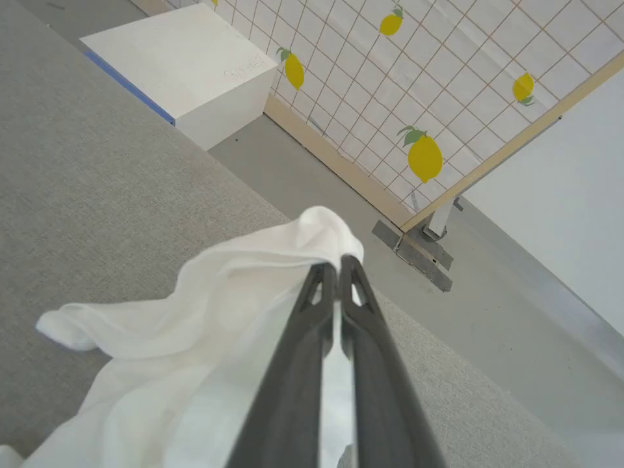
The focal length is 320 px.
- Which has the lower depth value, the white box at pixel (182, 65) or the grey floor at pixel (494, 312)?
- The white box.
- distance camera the surface at (411, 25)
- 51.2cm.
- Is the surface at (605, 306) nearer to the camera than the surface at (141, 286), or the other way round?
- The surface at (141, 286).
- How much larger is the depth of the surface at (580, 188) than that of the surface at (487, 400)?
- 42.1cm.
- What distance separates the surface at (301, 25) from the camera?
- 61.2cm.
- How far back from the lens is the surface at (409, 178)?
- 70.4cm.
